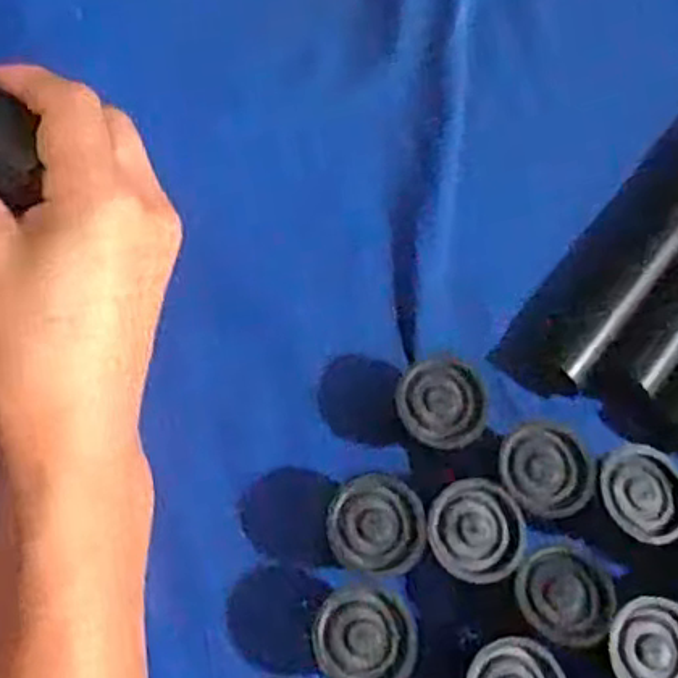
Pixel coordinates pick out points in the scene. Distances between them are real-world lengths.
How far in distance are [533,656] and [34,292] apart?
21.0 centimetres

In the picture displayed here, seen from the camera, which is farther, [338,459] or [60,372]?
[338,459]

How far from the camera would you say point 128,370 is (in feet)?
1.00

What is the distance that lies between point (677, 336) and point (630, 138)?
4.25 inches

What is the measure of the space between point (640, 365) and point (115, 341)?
212 millimetres

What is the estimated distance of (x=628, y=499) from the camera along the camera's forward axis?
0.35m

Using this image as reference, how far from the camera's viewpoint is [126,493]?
0.30 meters

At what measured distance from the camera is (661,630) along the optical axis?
13.52 inches

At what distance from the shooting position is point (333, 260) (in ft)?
1.33

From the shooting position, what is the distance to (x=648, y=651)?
342 millimetres

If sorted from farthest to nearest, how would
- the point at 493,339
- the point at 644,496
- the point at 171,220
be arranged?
the point at 493,339 > the point at 644,496 > the point at 171,220

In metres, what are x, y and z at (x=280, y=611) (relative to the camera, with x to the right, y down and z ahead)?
(-0.023, 0.100, 0.353)

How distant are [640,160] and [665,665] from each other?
21.8 cm

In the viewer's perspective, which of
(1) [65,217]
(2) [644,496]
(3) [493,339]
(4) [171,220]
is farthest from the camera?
(3) [493,339]

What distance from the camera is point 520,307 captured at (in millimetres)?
399

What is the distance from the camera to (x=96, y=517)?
0.29m

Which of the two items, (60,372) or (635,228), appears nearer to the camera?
(60,372)

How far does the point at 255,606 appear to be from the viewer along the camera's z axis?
354mm

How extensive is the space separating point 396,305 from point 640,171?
0.440 ft

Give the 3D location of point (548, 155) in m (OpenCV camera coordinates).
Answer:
(0.099, -0.088, 0.426)

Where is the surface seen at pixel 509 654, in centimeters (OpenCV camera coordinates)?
(5.8, 10.7, 33.3)

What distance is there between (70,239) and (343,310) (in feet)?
0.48

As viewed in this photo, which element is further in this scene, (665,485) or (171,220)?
(665,485)
